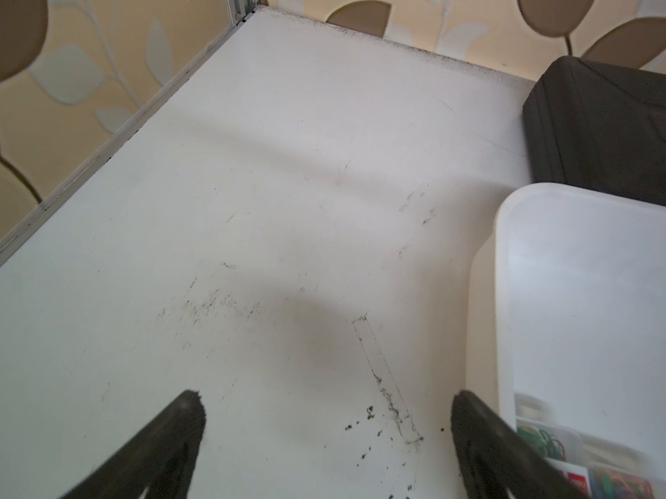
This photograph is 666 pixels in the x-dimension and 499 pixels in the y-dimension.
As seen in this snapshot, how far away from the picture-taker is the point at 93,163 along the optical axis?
33.2 cm

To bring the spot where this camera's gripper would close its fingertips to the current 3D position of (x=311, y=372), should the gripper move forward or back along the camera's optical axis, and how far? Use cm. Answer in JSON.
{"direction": "forward", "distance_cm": 10.5}

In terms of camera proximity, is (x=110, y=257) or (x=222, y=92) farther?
(x=222, y=92)

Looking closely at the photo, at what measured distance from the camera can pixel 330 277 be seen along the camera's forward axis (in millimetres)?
235

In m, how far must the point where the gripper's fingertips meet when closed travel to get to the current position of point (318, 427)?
0.109

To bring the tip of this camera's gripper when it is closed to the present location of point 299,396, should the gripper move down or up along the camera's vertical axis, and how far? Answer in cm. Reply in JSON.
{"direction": "down", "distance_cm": 4.5}

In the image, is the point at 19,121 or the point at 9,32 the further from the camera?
the point at 19,121

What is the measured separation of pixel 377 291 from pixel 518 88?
0.342 m

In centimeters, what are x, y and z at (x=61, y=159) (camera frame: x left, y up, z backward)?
(29.8, 9.2, -30.1)

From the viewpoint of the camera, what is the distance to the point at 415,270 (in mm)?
242

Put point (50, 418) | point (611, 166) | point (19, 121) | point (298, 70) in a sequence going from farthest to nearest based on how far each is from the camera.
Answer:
1. point (298, 70)
2. point (19, 121)
3. point (611, 166)
4. point (50, 418)

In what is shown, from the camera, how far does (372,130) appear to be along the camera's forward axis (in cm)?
32.0

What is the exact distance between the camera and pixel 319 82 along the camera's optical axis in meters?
0.355

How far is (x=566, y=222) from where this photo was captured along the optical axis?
0.214m

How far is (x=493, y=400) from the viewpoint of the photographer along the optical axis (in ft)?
0.459

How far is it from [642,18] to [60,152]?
67.6cm

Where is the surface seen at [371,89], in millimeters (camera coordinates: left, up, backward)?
(-49, 191, -353)

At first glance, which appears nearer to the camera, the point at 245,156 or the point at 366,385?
the point at 366,385

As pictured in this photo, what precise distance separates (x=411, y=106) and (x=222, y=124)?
8.89 inches

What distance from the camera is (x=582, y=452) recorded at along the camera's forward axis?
0.182 metres

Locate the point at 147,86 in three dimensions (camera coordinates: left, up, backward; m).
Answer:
(0.249, 0.205, -0.370)

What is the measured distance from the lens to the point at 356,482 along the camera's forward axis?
0.570 ft

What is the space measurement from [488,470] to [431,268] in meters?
0.178

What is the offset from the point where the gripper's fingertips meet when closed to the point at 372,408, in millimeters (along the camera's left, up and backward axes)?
(-28, -52, -97)

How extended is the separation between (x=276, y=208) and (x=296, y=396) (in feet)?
0.498

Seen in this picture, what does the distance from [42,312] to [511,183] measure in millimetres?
430

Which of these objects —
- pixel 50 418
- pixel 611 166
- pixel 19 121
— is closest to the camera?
pixel 50 418
